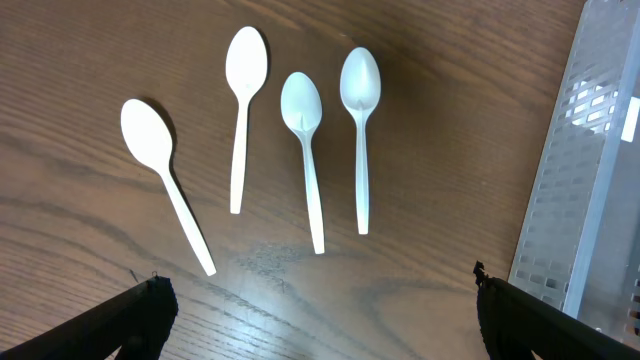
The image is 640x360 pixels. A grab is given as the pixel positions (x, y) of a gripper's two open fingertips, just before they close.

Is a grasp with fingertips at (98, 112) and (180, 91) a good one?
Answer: No

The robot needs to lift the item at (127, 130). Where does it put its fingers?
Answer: [[118, 150], [180, 123]]

